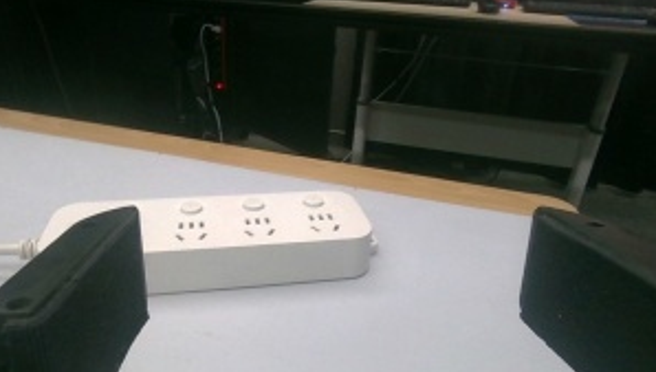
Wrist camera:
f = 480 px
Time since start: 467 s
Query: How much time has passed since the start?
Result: 467 seconds
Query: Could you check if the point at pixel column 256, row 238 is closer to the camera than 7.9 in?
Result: no
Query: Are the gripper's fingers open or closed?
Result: The gripper's fingers are open, with a wide gap between them.
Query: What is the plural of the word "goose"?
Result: Geese
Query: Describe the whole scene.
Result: A white power strip lies on a pale table with a wood-coloured edge, between the two dark fingers of a gripper. Behind the table is a dark area with cables, a small red light and the frame of another desk.
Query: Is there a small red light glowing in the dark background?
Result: Yes, a small red light is glowing in the background.
